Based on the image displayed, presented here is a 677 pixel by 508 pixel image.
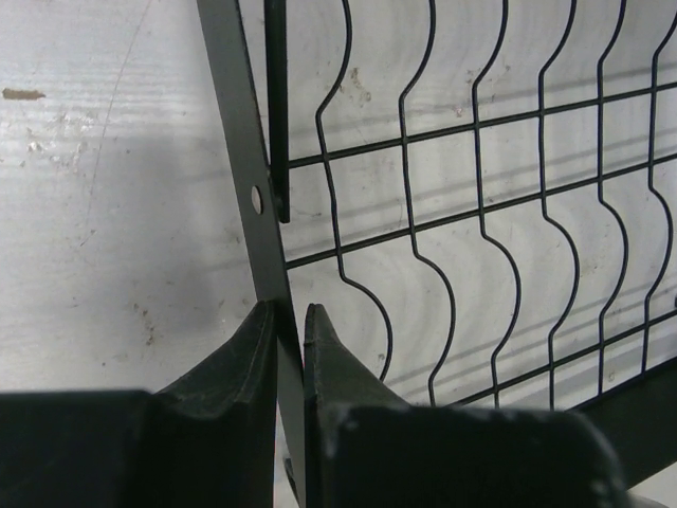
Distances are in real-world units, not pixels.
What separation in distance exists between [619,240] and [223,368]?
270 millimetres

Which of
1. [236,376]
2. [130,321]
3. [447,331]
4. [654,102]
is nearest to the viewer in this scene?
[236,376]

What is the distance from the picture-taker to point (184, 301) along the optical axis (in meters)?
0.18

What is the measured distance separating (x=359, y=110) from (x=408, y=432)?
183 millimetres

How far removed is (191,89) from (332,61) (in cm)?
5.9

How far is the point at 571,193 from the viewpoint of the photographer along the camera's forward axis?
0.26 meters

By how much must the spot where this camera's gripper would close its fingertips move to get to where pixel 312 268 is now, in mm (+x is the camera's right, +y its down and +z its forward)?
(2, -12, 56)

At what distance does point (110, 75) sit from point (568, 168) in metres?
0.23

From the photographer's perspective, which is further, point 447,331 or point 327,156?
point 447,331

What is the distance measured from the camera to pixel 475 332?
0.25 m

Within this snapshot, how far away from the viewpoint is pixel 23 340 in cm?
16.4

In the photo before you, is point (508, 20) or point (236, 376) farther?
point (508, 20)

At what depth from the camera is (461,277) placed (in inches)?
9.40

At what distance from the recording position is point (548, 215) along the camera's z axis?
0.25m

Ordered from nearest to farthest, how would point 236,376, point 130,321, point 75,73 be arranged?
1. point 236,376
2. point 75,73
3. point 130,321

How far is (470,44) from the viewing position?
21.4 centimetres

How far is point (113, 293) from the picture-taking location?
6.84 inches

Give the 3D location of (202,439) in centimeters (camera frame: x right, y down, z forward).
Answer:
(-1.4, 1.8, 4.4)

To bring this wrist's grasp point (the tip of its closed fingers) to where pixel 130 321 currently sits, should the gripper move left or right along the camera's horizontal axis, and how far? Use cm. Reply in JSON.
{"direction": "left", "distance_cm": 6.9}

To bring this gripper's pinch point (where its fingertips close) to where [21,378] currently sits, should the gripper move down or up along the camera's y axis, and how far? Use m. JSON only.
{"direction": "down", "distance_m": 0.029}

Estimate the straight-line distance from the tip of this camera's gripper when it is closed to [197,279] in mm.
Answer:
58

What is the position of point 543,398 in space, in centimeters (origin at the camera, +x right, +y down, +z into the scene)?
(12.3, 8.7, 28.1)

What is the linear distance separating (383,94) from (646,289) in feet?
0.72

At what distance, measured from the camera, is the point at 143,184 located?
171 millimetres

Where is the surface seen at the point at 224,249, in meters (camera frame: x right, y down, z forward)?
(-0.047, -0.002, 0.188)

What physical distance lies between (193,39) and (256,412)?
14.8 centimetres

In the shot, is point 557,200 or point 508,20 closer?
point 508,20
